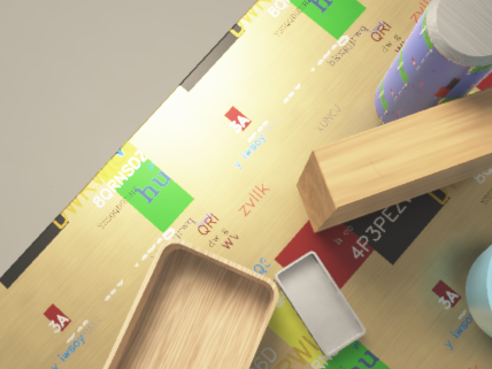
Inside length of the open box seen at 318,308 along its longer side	67 millimeters
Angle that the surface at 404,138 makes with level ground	0°
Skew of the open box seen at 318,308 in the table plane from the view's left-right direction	57°
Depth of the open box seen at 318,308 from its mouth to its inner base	10 millimeters
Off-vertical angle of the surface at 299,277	90°
